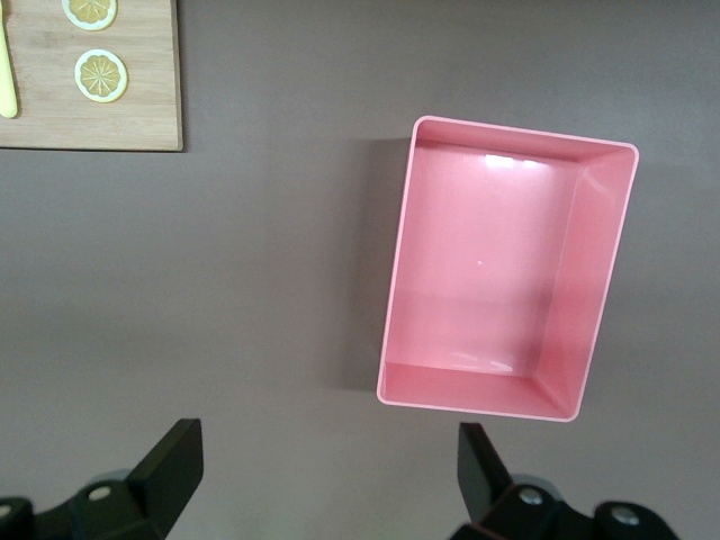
So how far away from us is pixel [357, 74] in this picture?
Answer:
Approx. 52.9 cm
Along the viewing direction, how far away is pixel [261, 186]?
Answer:
Approx. 55.2 cm
From the camera, how far is pixel [507, 237]?
Answer:
Approx. 57.0 cm
Say the depth of pixel [259, 108].
Answer:
Approx. 53.4 cm
Guess how far pixel [426, 140] is from the lens.
Answer:
Approx. 54.5 cm
What's the depth of pixel [228, 72] in this frame?
Answer:
Approx. 52.5 cm
I'd like the distance from the camera to pixel [160, 333].
Answer:
Approx. 58.5 cm
